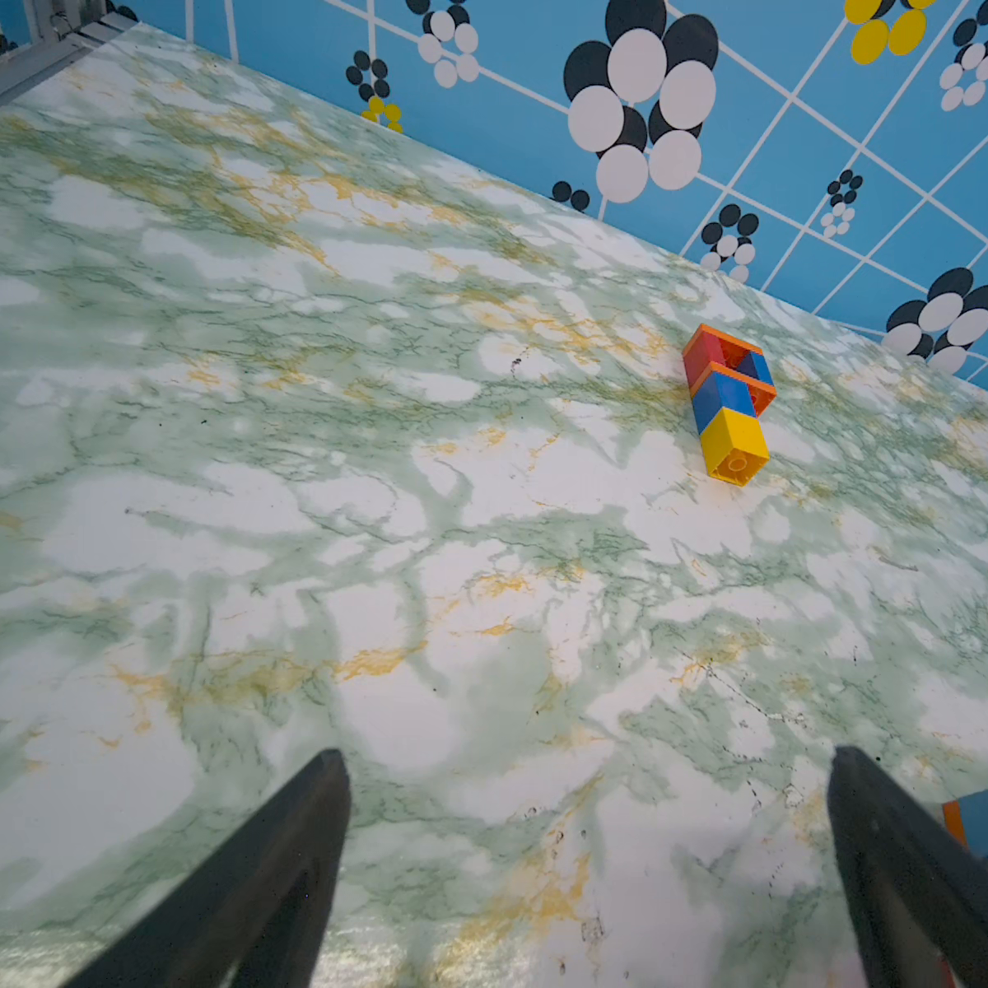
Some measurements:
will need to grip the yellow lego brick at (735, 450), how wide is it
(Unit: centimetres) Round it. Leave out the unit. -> 5
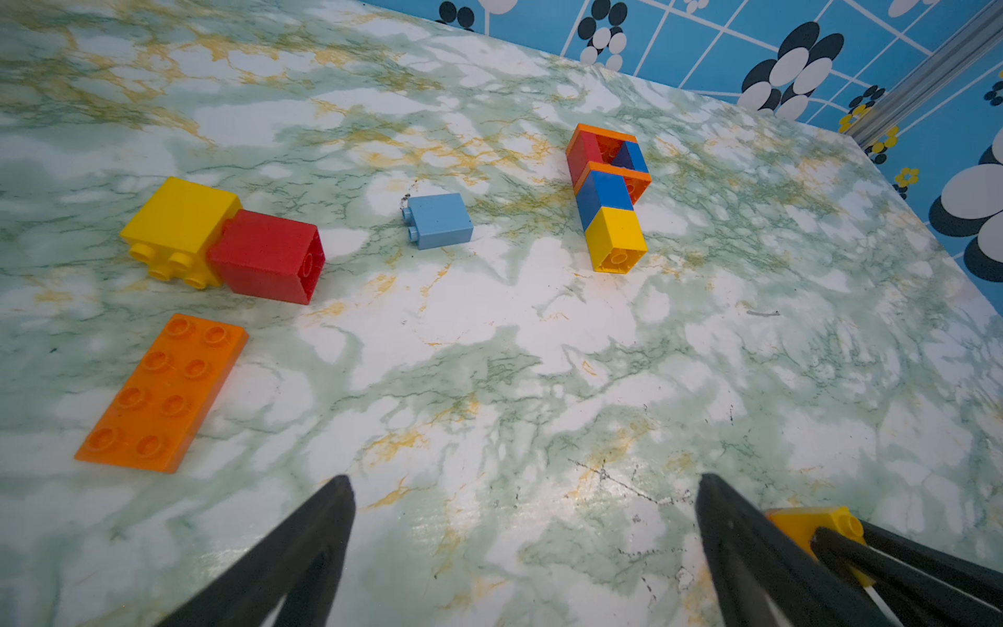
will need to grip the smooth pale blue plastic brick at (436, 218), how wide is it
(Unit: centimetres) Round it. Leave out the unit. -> 4
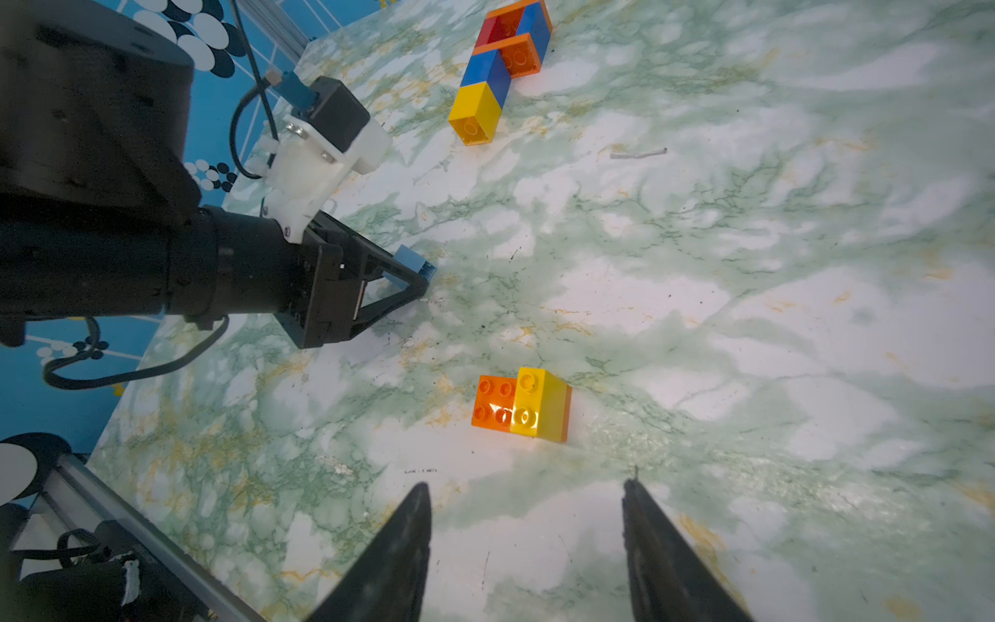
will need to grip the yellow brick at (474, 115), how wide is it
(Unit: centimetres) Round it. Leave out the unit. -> 4
